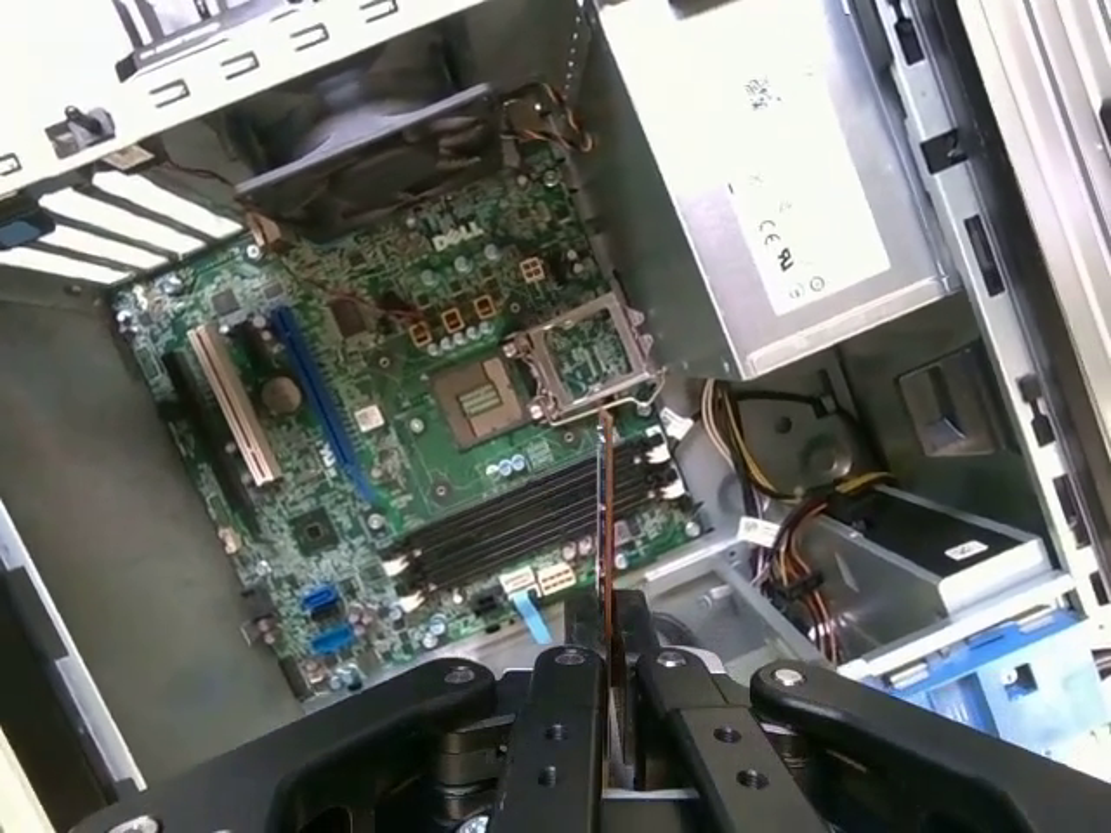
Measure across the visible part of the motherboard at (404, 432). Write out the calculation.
Real size ≈ 24.8 cm
Endpoints: (209, 512), (643, 335)
Size in the image = √((643 − 209)² + (512 − 335)²) = 469 px
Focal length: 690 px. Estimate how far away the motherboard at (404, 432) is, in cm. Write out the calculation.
Distance from the camera = focal length × real size / size in the image = 690 × 24.8 / 469 = 36.5 cm
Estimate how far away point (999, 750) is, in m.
0.084
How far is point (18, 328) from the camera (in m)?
0.288
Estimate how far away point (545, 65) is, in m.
0.278
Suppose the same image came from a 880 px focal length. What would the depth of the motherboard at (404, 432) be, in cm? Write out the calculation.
Distance from the camera = focal length × real size / size in the image = 880 × 24.8 / 469 = 46.5 cm
